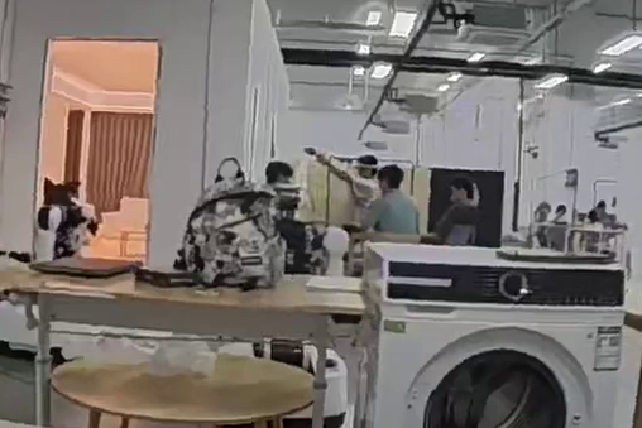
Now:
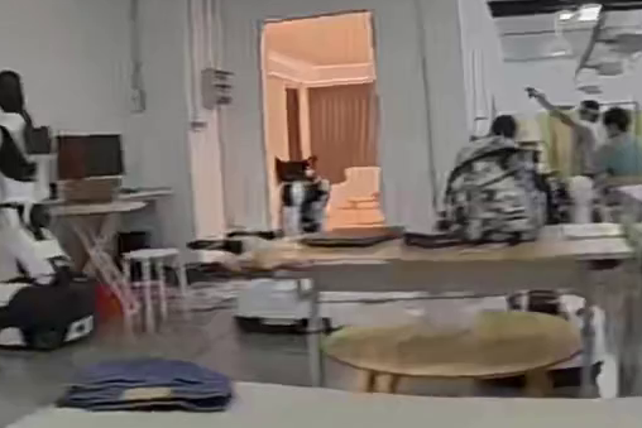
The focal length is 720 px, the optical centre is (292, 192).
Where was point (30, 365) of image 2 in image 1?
out of view
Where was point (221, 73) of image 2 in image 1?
[2, 86]
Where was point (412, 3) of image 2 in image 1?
[203, 39]
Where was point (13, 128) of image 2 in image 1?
out of view
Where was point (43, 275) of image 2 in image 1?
out of view
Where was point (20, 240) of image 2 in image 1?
out of view
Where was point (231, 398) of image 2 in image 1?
out of view
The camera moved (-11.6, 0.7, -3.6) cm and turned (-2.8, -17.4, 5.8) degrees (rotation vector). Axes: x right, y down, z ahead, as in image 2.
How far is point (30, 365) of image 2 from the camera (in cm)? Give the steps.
In image 1: out of view, so can't triangulate
Depth ≈ 347.7 cm
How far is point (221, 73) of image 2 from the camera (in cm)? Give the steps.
In image 1: (2, 86)
Lens distortion: too large to triangulate
Depth ≈ 700.4 cm
